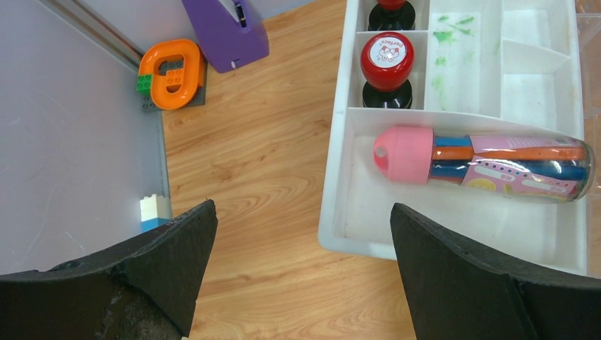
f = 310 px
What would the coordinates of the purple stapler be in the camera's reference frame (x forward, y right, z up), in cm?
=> [47.8, -12.2, 23.0]
